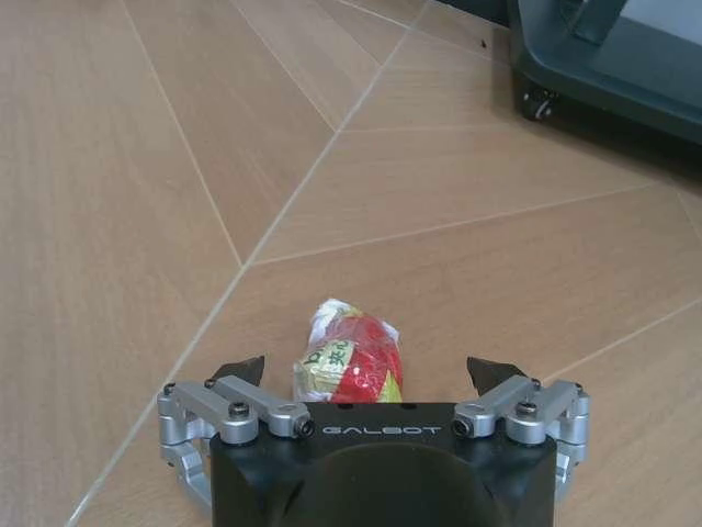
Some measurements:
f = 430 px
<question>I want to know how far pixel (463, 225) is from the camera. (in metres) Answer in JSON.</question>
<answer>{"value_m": 0.347}</answer>
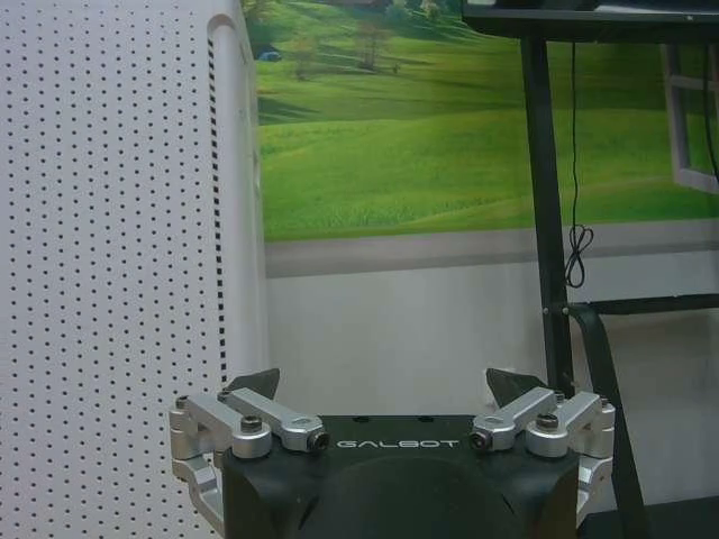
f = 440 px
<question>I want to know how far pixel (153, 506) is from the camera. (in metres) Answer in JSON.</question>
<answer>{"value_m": 0.490}</answer>
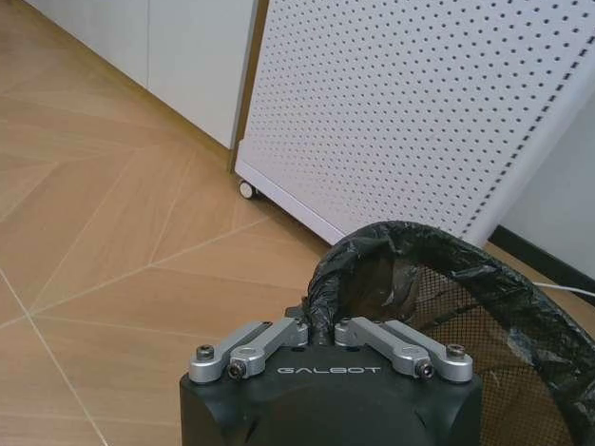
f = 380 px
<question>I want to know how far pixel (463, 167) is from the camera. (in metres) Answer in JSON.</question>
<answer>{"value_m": 0.565}</answer>
